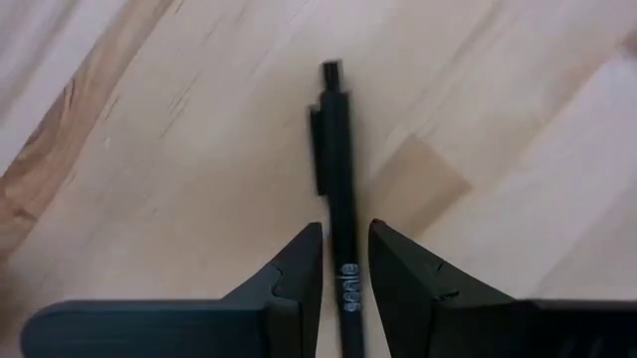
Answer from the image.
<question>What's the distance to pixel 597,110 from the camera position?</question>
<answer>0.113 m</answer>
<question>Pixel 180,20 or pixel 367,269: which one is nearer the camera?</question>
<answer>Pixel 180,20</answer>
<question>How far does pixel 369,196 lie from the point of view of this shot?</question>
<answer>0.111 m</answer>
<question>Work out how far pixel 369,196 is from pixel 180,20.</question>
<answer>0.080 m</answer>
